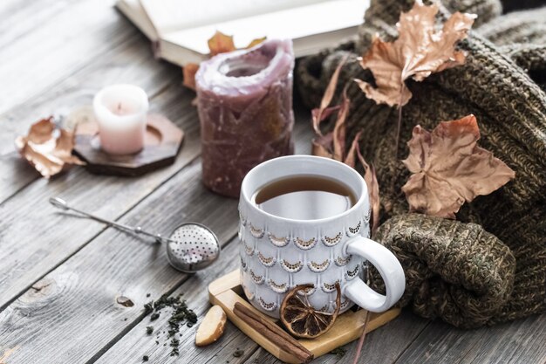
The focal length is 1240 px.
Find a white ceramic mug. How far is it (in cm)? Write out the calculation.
Location: (312, 244)
Edge pixels: (241, 195), (394, 302)
Span in the image = √((394 - 241)² + (302 - 195)²) = 187 px
Actual span ≈ 14.0 cm
Depth = focal length · actual span / span in the image = 1240 · 14.0 / 187 = 92.8 cm
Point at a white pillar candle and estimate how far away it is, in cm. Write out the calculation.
Location: (121, 118)
Edge pixels: (120, 85), (122, 154)
Span in the image = √((122 - 120)² + (154 - 85)²) = 69 px
Actual span ≈ 6.4 cm
Depth = focal length · actual span / span in the image = 1240 · 6.4 / 69 = 115.0 cm
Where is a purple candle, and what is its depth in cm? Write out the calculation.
Location: (244, 112)
Edge pixels: (221, 194), (267, 40)
Span in the image = √((267 - 221)² + (194 - 40)²) = 161 px
Actual span ≈ 14.0 cm
Depth = focal length · actual span / span in the image = 1240 · 14.0 / 161 = 107.8 cm
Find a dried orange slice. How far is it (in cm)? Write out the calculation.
Location: (306, 313)
Edge pixels: (281, 307), (335, 320)
Span in the image = √((335 - 281)² + (320 - 307)²) = 56 px
Actual span ≈ 4.2 cm
Depth = focal length · actual span / span in the image = 1240 · 4.2 / 56 = 93.0 cm
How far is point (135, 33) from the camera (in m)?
1.362
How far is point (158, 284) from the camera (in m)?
1.018
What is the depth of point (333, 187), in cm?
96.6
